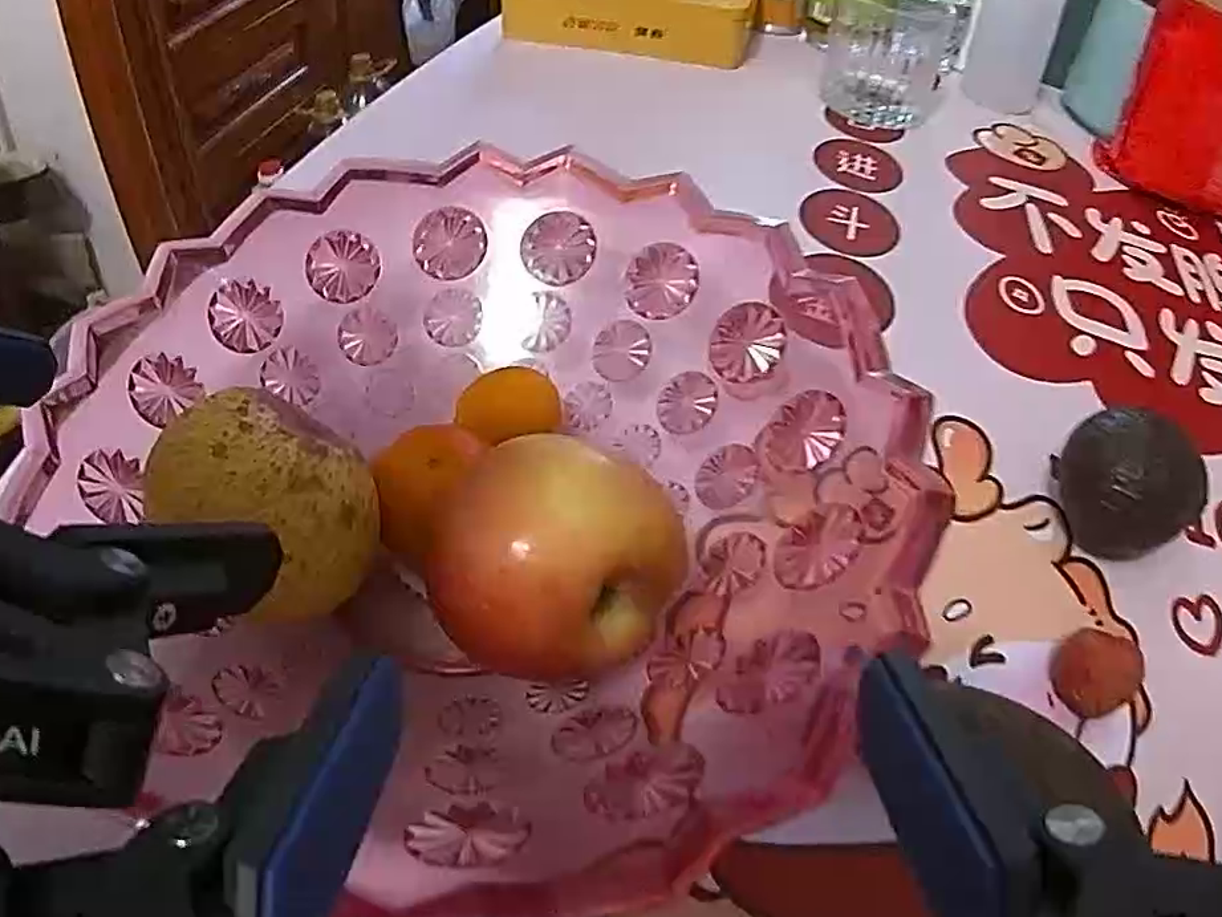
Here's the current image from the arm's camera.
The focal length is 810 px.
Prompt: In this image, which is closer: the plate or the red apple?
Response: the red apple

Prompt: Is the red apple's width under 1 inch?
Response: no

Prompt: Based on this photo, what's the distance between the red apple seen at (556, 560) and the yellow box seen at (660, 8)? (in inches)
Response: 18.1 inches

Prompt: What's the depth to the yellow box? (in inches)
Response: 19.9 inches

